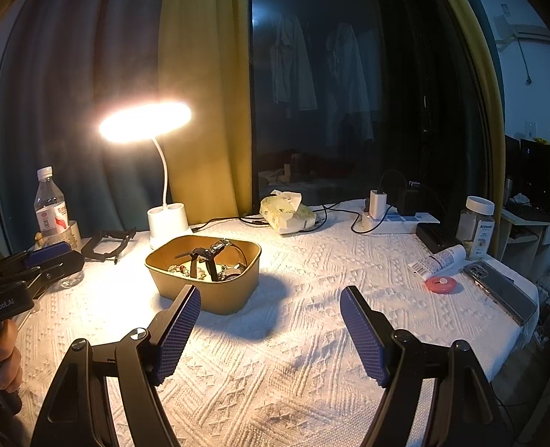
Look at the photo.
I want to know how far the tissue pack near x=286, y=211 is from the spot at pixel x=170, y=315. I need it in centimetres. 39.9 centimetres
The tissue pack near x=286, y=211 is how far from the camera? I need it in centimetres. 47.0 centimetres
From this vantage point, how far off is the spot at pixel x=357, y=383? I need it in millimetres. 159 millimetres
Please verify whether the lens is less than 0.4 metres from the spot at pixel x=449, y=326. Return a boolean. true
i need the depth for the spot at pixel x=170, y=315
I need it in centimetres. 8.3 centimetres
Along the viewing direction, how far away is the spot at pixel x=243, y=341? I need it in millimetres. 222 millimetres
